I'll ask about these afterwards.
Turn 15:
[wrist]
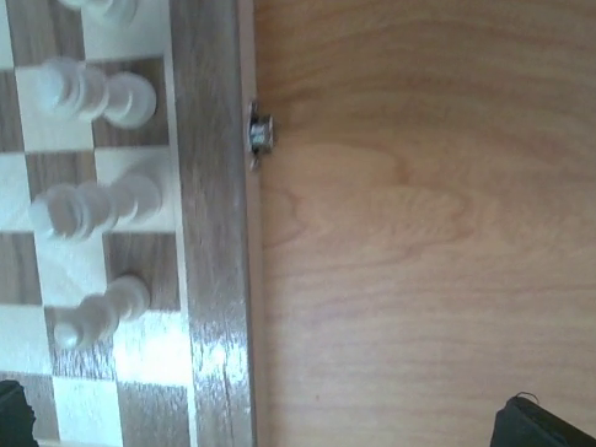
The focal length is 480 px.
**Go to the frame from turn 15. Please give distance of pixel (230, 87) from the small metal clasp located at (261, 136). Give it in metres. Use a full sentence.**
Taking depth into account, pixel (230, 87) and the small metal clasp located at (261, 136) are 0.021 m apart.

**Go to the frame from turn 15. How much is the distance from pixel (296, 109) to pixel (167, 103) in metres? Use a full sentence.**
The actual distance between pixel (296, 109) and pixel (167, 103) is close to 0.048 m.

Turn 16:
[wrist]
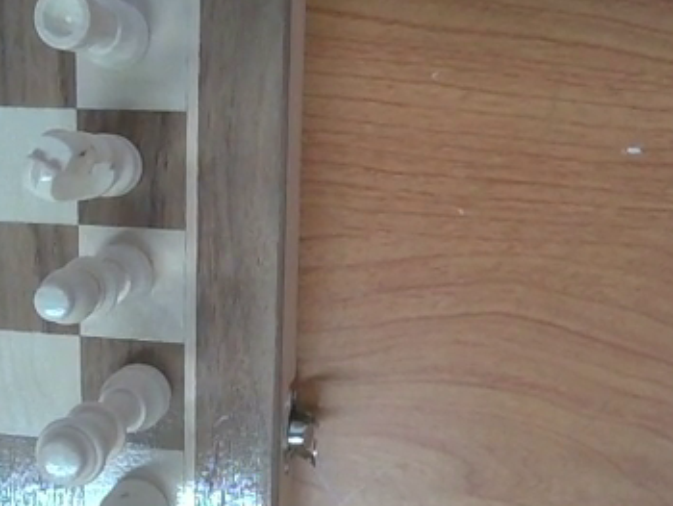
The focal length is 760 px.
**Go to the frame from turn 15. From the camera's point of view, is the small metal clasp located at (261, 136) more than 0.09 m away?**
Yes.

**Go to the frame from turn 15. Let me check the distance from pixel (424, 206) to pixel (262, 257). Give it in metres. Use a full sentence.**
Going straight from pixel (424, 206) to pixel (262, 257) covers 0.065 m.

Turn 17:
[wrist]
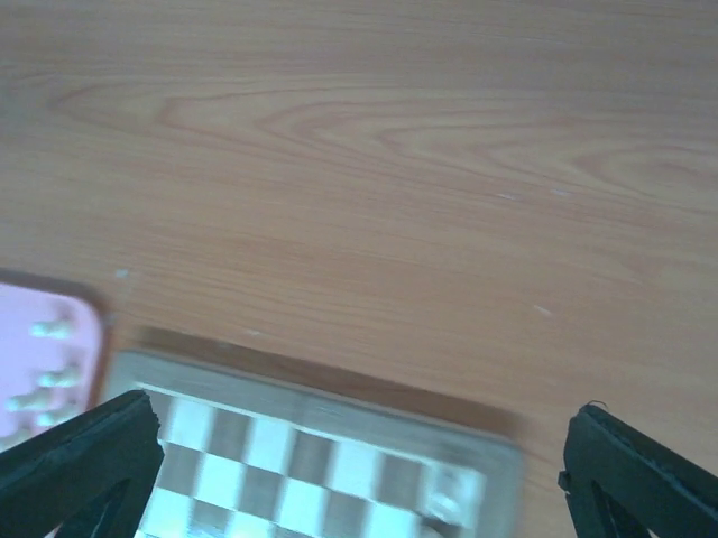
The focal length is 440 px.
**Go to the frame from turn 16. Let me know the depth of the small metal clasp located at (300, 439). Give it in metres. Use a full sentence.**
Measured from the camera, the small metal clasp located at (300, 439) is 0.212 m away.

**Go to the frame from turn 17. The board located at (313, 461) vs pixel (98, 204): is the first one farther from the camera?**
No.

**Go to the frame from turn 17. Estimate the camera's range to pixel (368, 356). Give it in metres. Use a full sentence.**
Pixel (368, 356) lies at roughly 0.315 m from the camera.

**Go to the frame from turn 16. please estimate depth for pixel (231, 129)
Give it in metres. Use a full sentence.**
The distance between the lens and pixel (231, 129) is 0.192 m.

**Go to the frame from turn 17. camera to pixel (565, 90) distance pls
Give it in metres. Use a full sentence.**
From the lens, pixel (565, 90) is about 0.322 m away.

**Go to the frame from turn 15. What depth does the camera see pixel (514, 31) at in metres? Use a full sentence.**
Looking through the camera, pixel (514, 31) is about 0.169 m away.

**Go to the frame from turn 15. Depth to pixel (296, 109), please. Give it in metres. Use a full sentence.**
Pixel (296, 109) is at a depth of 0.184 m.

